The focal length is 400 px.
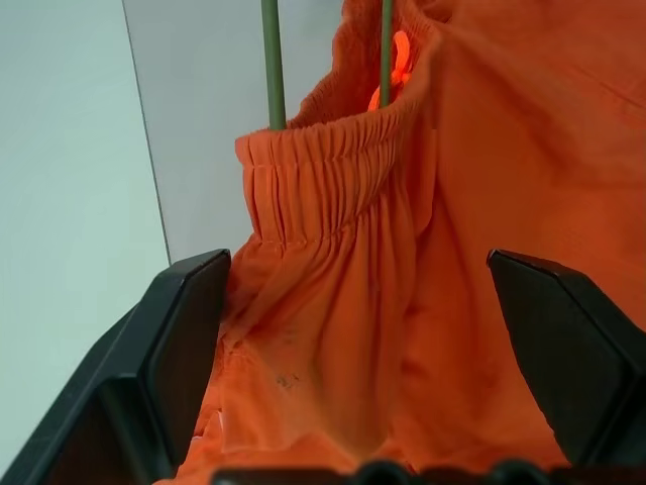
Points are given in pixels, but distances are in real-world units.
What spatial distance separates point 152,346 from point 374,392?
0.063 meters

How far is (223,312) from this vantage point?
0.095 meters

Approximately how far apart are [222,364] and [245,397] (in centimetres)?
1.0

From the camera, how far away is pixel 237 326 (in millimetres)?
95

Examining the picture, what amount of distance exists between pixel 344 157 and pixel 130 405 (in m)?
0.064

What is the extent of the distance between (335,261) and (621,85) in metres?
0.169

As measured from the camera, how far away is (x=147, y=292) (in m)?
0.074

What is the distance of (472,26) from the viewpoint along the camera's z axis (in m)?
0.179

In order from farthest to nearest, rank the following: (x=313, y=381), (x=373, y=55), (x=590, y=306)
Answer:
(x=373, y=55) > (x=313, y=381) > (x=590, y=306)

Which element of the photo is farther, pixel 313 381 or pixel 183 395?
pixel 313 381

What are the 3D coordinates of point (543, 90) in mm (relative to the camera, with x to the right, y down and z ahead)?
(100, -69, 178)

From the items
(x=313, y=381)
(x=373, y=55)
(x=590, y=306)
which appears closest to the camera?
(x=590, y=306)

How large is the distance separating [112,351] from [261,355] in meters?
0.039

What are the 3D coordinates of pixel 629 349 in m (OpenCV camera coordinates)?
(0.049, 0.017, 0.063)

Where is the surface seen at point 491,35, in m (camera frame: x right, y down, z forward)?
(0.077, -0.094, 0.180)

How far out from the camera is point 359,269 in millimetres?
100

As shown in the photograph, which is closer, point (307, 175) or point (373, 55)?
point (307, 175)

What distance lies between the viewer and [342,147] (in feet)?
0.293

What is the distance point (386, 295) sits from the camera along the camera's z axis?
0.108 m

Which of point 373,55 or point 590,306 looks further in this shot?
point 373,55

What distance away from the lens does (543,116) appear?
0.178m

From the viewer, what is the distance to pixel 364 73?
150mm
